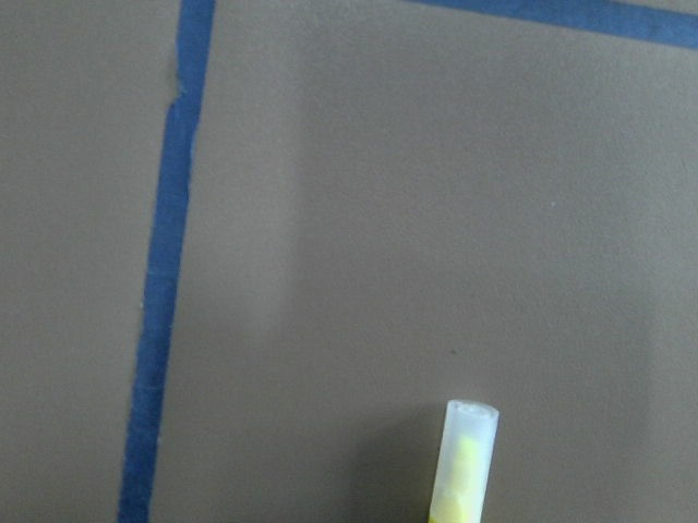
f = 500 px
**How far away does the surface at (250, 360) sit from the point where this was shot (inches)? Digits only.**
6.3

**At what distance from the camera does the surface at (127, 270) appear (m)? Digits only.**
0.156

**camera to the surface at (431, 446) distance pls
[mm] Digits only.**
162

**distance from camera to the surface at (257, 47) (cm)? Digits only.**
15.3

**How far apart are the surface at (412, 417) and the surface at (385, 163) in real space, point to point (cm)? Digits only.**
8.1

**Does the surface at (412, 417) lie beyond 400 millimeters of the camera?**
no

